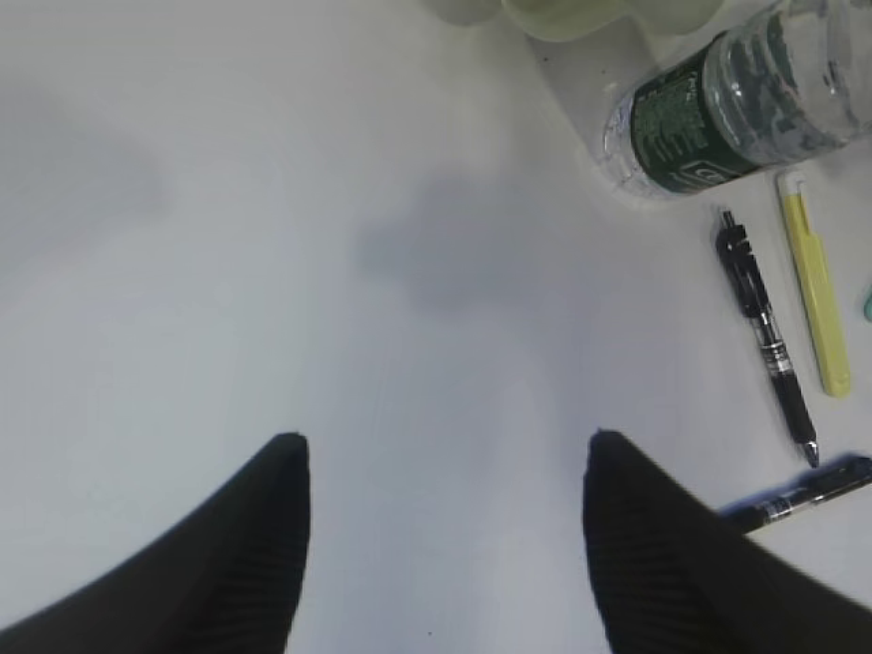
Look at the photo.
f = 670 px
- L/R offset to the pen at (733, 248): 151 mm right.
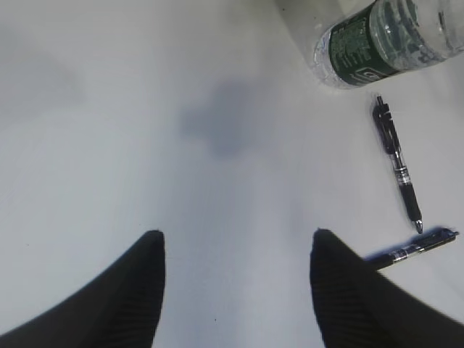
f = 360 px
- L/R offset to the bottle at (395, 36): 108 mm right.
